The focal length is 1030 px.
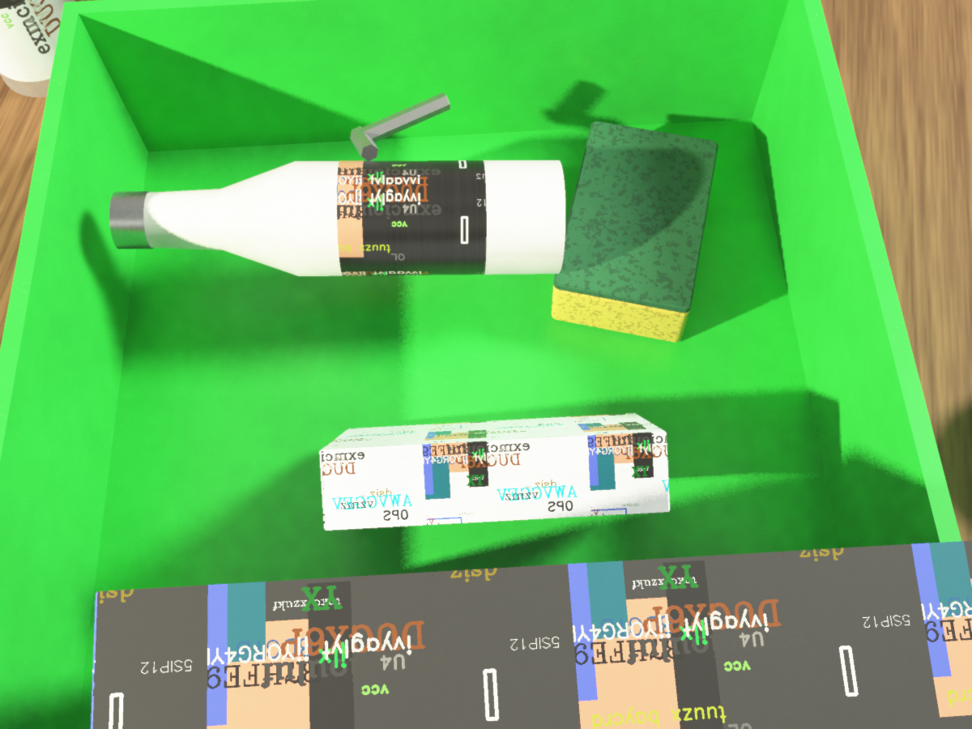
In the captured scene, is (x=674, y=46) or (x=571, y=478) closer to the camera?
(x=571, y=478)

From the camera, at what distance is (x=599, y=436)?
1.493 ft

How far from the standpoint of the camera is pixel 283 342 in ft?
1.937

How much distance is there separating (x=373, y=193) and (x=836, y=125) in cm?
23.0

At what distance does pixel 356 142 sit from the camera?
21.26 inches

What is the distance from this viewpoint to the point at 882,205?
62.5 cm

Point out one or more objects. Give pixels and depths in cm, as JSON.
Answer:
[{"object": "sponge", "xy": [635, 232], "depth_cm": 56.9}, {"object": "box", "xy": [494, 471], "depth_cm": 45.6}]

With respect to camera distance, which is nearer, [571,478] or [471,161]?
[571,478]

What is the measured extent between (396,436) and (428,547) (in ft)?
0.239

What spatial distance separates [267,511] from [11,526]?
13.5 cm

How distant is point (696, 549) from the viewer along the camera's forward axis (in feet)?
1.739

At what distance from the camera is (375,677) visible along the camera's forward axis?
0.312 metres

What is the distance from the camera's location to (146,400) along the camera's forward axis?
57.6 centimetres

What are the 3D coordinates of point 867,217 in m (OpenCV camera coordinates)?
(0.177, -0.068, 0.479)

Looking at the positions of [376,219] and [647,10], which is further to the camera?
[647,10]

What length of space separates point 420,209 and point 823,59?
217 millimetres

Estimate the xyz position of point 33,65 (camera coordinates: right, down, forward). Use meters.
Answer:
(-0.287, -0.190, 0.654)

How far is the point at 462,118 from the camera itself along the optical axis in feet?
2.099
